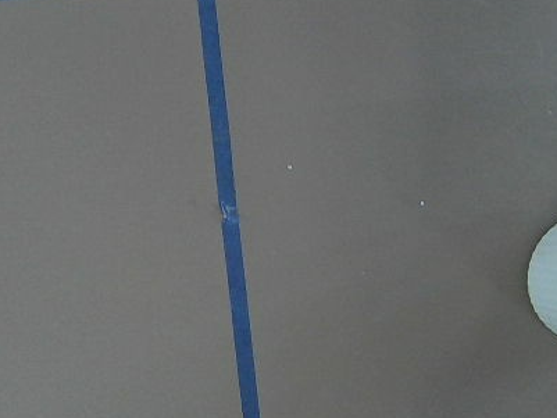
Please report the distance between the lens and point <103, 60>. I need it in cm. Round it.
Approx. 36 cm.
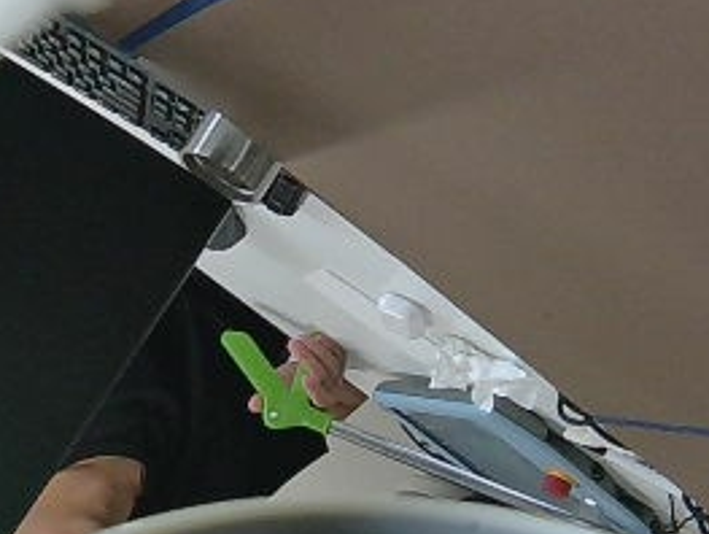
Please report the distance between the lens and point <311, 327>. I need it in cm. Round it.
Approx. 143 cm.
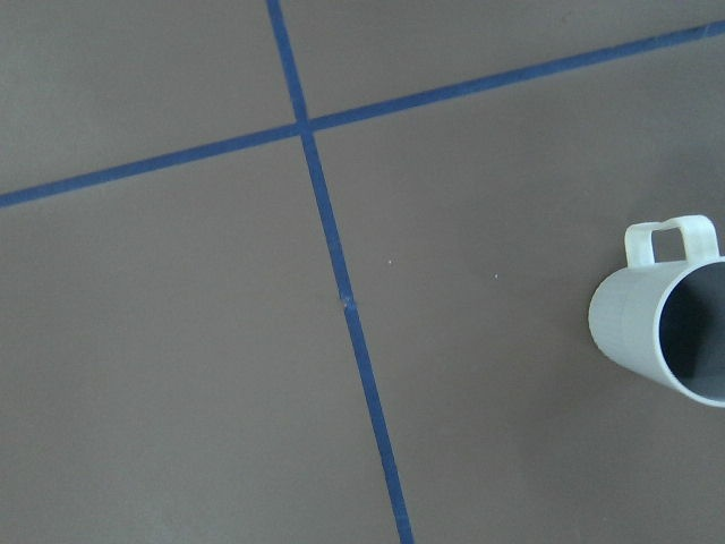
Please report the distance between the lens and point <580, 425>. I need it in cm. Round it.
Approx. 39 cm.
